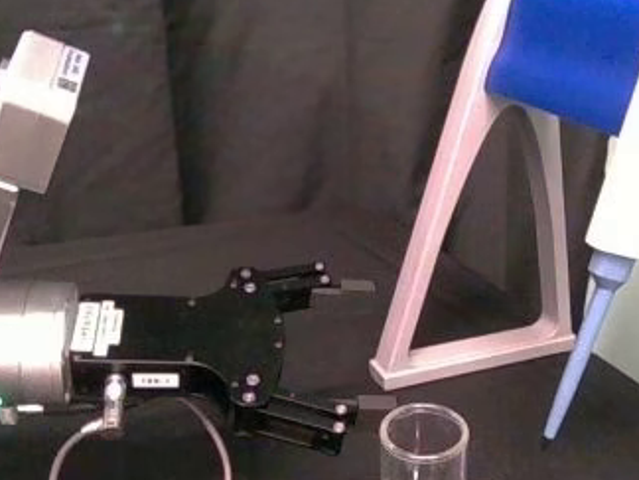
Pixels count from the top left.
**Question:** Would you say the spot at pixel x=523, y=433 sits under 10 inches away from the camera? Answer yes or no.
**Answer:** no

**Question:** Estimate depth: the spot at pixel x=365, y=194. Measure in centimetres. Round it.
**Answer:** ~90 centimetres

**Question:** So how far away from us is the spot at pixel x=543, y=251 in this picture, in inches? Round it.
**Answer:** ~23 inches

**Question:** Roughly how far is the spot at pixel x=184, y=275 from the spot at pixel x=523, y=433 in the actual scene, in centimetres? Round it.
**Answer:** ~35 centimetres

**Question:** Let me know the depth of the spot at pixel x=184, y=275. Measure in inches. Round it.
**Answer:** ~28 inches

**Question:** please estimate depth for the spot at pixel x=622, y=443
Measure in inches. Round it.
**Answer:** ~19 inches

